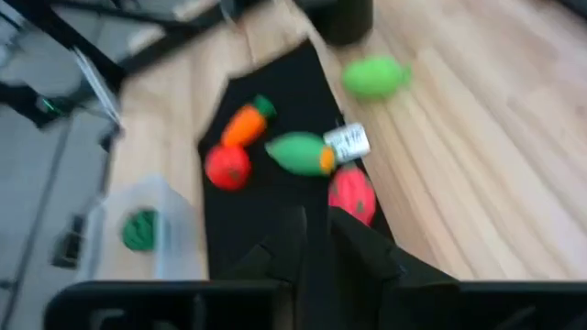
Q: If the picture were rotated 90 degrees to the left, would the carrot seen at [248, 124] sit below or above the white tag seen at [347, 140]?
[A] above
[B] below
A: B
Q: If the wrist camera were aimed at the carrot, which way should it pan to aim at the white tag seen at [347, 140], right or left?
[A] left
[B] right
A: B
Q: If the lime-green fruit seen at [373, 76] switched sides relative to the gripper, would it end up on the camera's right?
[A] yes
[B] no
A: B
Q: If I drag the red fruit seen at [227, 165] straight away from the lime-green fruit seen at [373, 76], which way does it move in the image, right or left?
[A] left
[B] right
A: A
